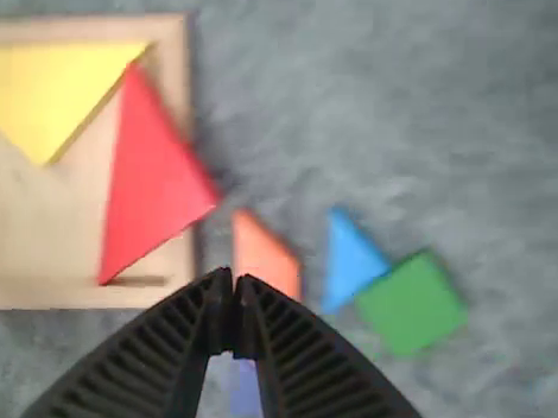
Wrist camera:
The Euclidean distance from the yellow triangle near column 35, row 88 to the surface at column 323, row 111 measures 11.7cm.
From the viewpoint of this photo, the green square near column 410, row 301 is 22.5cm away.
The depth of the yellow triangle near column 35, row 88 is 21.6cm.
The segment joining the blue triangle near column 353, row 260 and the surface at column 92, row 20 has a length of 14.2cm.
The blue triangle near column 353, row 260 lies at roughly 22.5cm from the camera.
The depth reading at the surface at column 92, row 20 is 20.7cm.
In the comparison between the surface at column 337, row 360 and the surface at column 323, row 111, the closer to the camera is the surface at column 337, row 360.
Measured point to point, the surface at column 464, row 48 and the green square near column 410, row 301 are 10.4cm apart.
